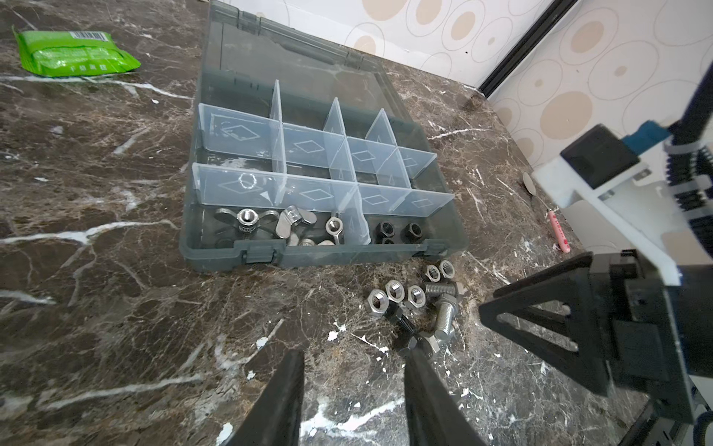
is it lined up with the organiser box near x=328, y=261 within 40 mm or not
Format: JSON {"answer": false}
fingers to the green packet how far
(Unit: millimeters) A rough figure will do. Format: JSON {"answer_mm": 365}
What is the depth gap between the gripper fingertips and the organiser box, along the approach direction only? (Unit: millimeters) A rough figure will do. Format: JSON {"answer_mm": 149}
